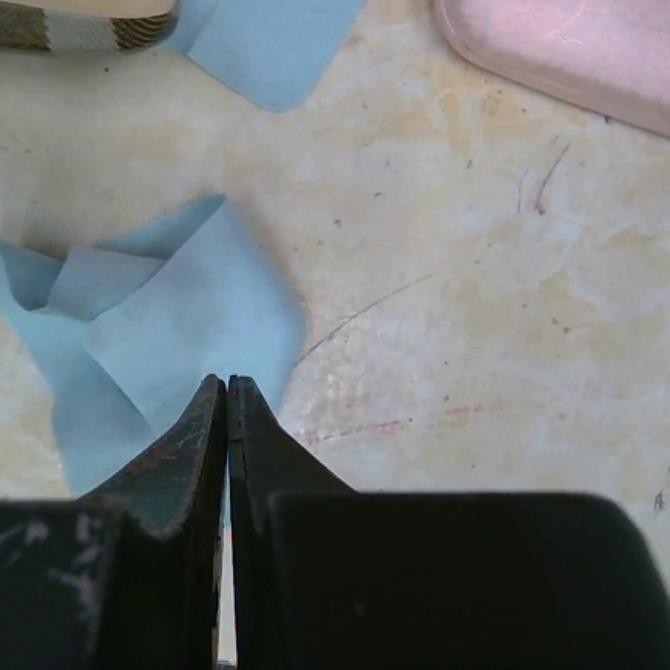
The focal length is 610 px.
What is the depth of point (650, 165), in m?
0.215
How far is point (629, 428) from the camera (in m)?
0.219
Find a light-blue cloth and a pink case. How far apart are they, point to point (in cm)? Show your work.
Light-blue cloth: pixel (179, 300), depth: about 17.2 cm
Pink case: pixel (612, 20), depth: about 17.5 cm
Offset across the image: about 15.0 cm
Depth offset = 17.5 - 17.2 = 0.3 cm
Total distance = sqrt(offset across the image^2 + depth offset^2) = sqrt(15.0^2 + 0.3^2) = 15.0 cm
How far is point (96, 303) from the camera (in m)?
0.164
